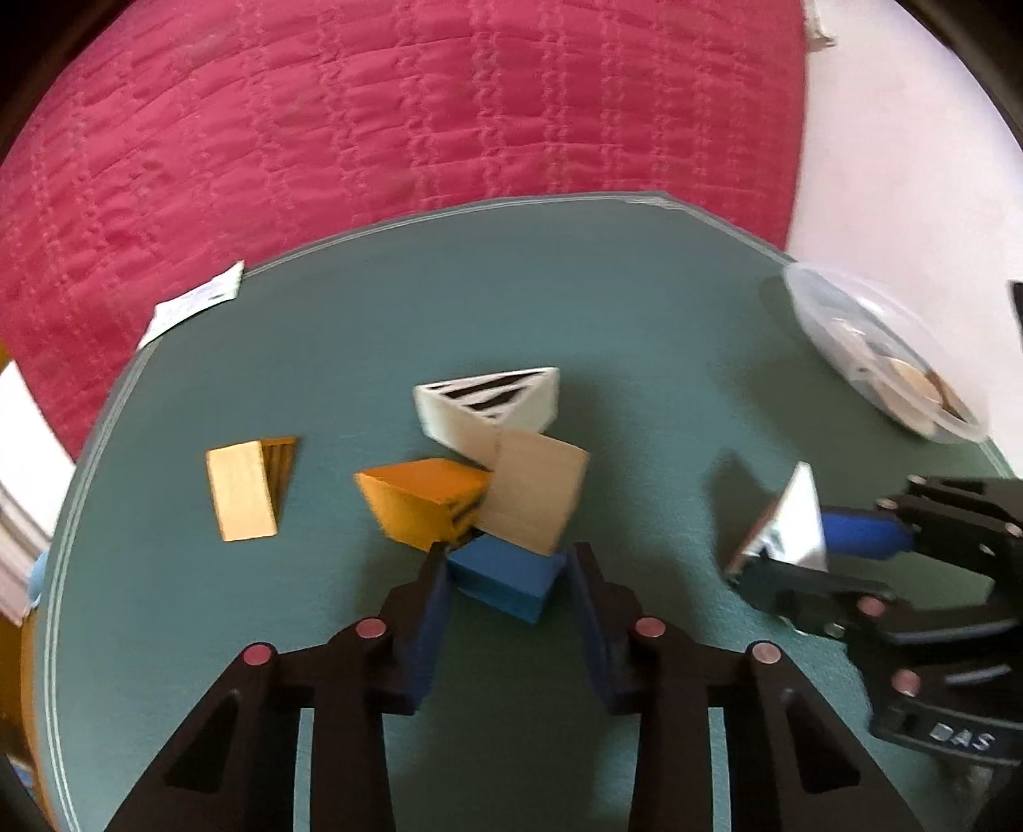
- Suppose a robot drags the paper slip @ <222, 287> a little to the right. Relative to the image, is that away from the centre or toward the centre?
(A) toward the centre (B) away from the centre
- (A) toward the centre
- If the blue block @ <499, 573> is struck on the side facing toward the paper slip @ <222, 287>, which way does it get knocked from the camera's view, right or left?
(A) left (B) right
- (B) right
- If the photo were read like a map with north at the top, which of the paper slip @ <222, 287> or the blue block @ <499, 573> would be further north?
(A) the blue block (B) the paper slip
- (B) the paper slip
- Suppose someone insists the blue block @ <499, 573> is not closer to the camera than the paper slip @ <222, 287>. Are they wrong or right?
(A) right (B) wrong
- (B) wrong
